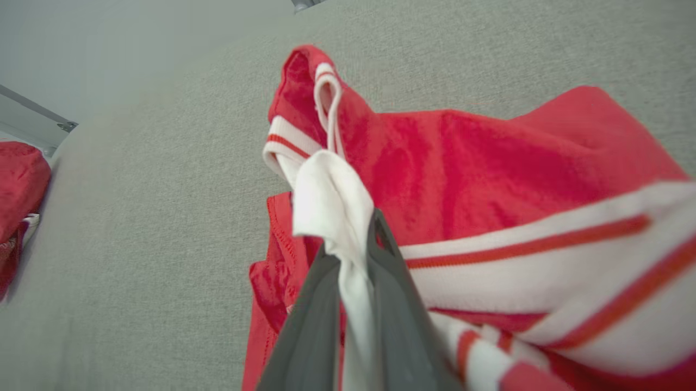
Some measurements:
In terms of depth, which comes first from the camera: the spot at pixel x=213, y=182 or the spot at pixel x=187, y=113? Use a full sentence. In the comparison between the spot at pixel x=213, y=182 and the spot at pixel x=187, y=113, the closer to the camera is the spot at pixel x=213, y=182.
What distance is the spot at pixel x=187, y=281 from the camera at? Use a full sentence. The photo places the spot at pixel x=187, y=281 at a depth of 8.6 inches.
What is the depth value of the spot at pixel x=617, y=95? Use a full sentence. The z-distance from the camera to the spot at pixel x=617, y=95 is 6.0 inches.
Need depth of the spot at pixel x=190, y=33 from the camera. Use a full sentence. The camera's distance to the spot at pixel x=190, y=33 comes out to 25.7 inches.
